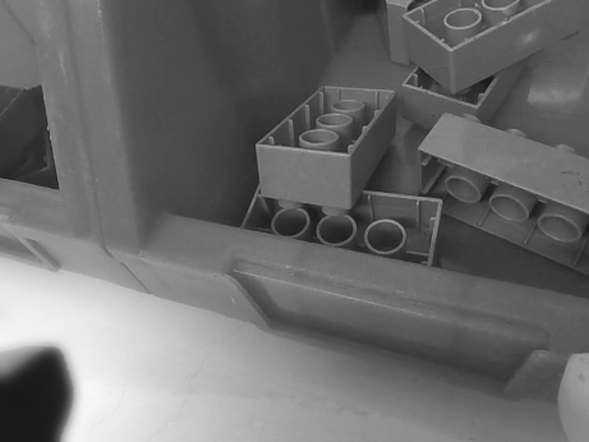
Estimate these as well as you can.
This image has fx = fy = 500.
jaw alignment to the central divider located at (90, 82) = 0.053 m to the left, 0.043 m up.
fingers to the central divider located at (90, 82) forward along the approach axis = 0.050 m.
